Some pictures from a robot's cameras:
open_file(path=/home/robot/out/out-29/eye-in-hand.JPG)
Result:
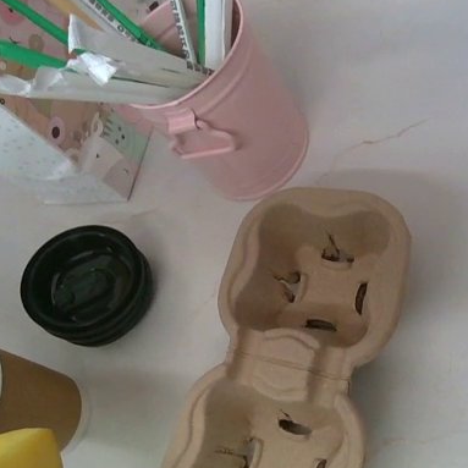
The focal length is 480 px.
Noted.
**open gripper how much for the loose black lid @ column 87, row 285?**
A gripper closing on the loose black lid @ column 87, row 285 needs an opening of about 8.9 cm.

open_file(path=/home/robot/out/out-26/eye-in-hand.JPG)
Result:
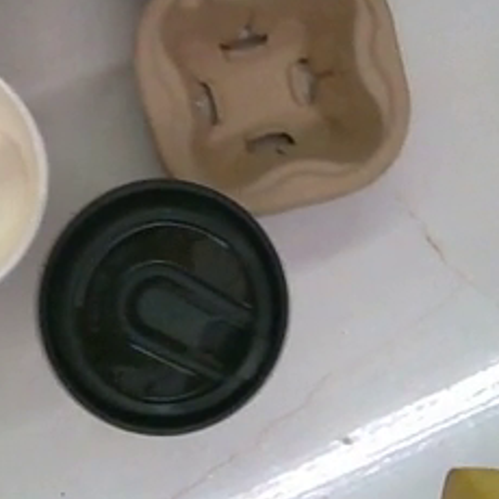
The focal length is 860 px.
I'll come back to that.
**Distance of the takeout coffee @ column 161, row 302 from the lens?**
Looking through the camera, the takeout coffee @ column 161, row 302 is about 28.4 cm away.

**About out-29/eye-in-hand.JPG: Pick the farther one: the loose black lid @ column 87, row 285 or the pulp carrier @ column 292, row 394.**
Of the loose black lid @ column 87, row 285 and the pulp carrier @ column 292, row 394, the more remote from the camera is the loose black lid.

